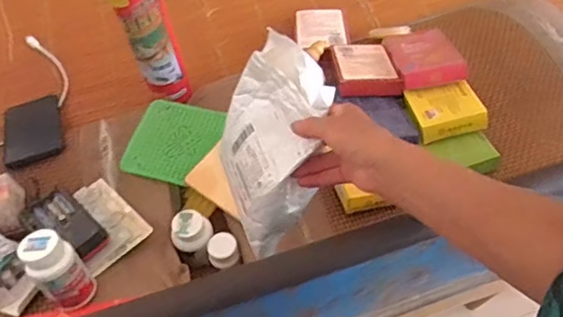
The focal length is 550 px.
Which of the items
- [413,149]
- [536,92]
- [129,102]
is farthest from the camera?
[129,102]

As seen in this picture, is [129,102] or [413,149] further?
[129,102]

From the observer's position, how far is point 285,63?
1.742 ft

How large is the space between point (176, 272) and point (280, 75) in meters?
0.314

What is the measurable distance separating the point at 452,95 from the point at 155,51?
42.7cm

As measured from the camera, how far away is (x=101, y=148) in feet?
2.685

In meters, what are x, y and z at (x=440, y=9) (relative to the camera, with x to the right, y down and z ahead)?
(0.297, -0.279, 1.011)

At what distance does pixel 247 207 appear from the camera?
604mm

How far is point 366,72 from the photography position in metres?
0.811

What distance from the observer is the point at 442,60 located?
77.2 cm

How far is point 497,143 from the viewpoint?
2.518 feet

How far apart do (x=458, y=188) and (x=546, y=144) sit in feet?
1.409

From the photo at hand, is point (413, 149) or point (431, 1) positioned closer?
point (413, 149)

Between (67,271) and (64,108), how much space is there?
1.294 ft

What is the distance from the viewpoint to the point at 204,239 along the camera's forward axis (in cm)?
73.8

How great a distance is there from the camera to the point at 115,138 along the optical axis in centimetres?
82.7

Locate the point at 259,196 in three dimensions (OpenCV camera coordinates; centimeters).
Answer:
(-2.2, 3.9, 57.5)

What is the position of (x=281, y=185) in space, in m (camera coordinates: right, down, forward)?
(0.001, 0.027, 0.560)

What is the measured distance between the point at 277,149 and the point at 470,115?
0.310 m

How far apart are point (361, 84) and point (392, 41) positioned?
147mm

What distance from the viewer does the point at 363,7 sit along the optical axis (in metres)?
1.012

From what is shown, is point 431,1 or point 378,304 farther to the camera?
point 431,1

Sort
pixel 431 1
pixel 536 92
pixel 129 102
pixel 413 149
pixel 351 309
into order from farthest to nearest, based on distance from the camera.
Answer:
pixel 431 1
pixel 129 102
pixel 536 92
pixel 351 309
pixel 413 149
